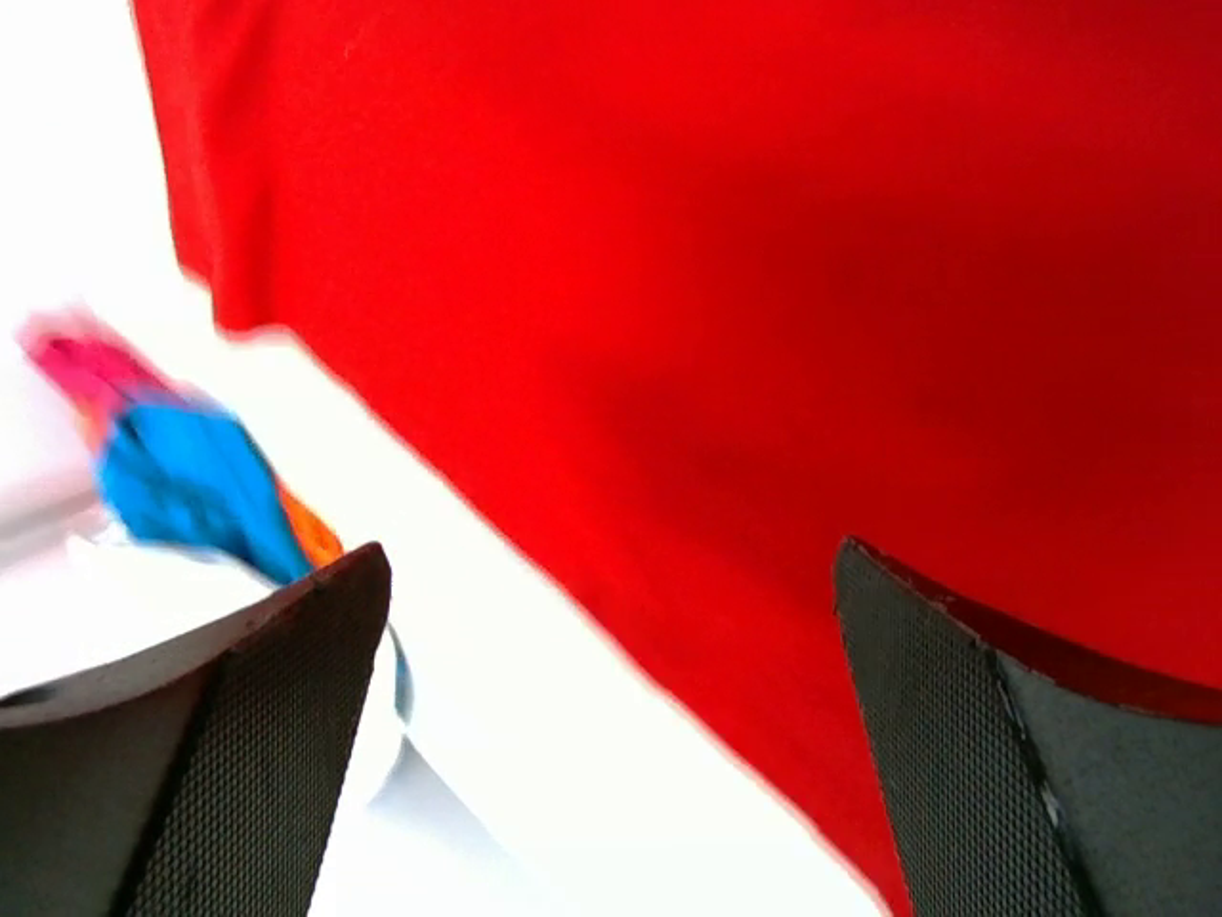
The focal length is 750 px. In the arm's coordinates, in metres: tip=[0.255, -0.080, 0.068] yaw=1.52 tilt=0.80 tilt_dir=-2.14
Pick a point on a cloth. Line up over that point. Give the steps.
Cloth: at (722, 287)
Where the gripper would land: (766, 447)
Error right in the picture ~ -0.016 m
Error up in the picture ~ 0.038 m
Picture right, in the arm's axes = (cos(yaw), sin(yaw)) = (cos(1.52), sin(1.52)) = (0.051, 0.999)
Picture up, in the arm's axes = (-sin(yaw), cos(yaw)) = (-0.999, 0.051)
Move = error right * picture right + error up * picture up = -0.016 * (0.051, 0.999) + 0.038 * (-0.999, 0.051) = (-0.039, -0.014) m
Goal = tip + move = (0.255, -0.080) + (-0.039, -0.014) = (0.216, -0.094) m
Distance to move = sqrt((-0.039)**2 + (-0.014)**2) = 0.041 m
Lined up before moving (within 0.02 m)? 0.041 >= 0.02, so no
